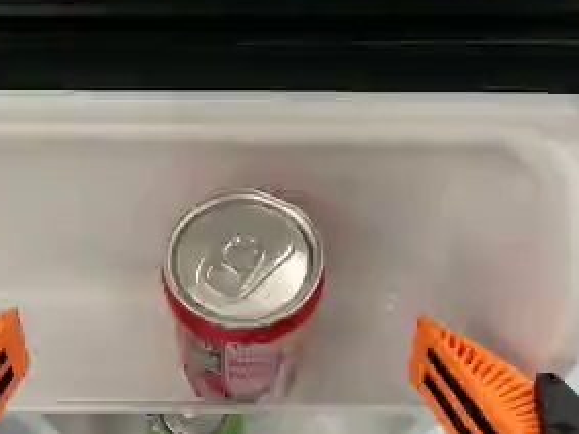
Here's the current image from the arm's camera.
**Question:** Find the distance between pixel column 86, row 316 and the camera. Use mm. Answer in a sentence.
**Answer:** Pixel column 86, row 316 sits 232 millimeters from the camera.

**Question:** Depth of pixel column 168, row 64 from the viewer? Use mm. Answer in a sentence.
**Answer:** Along the camera's viewing axis, pixel column 168, row 64 is 140 millimeters out.

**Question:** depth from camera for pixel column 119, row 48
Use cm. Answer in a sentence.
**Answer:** The depth of pixel column 119, row 48 is 13.4 centimeters.

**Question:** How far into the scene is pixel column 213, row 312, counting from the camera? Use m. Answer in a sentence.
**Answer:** Looking through the camera, pixel column 213, row 312 is about 0.149 meters away.

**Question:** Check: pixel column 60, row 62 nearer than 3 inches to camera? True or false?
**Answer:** False

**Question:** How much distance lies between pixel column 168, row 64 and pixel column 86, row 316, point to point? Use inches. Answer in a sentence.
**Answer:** The distance separating pixel column 168, row 64 and pixel column 86, row 316 is roughly 5.8 inches.

